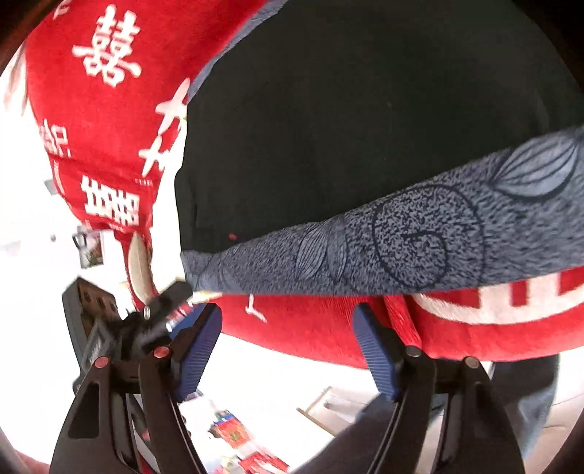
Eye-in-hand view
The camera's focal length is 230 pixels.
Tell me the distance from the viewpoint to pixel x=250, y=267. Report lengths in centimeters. 16.9 cm.
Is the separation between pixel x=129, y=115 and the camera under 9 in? No.
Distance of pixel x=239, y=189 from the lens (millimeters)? 179 mm.
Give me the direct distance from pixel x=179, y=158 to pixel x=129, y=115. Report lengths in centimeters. 26.3 cm.
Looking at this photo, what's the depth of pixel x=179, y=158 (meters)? 0.365 m.
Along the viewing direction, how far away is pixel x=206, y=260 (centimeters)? 23.0 cm.
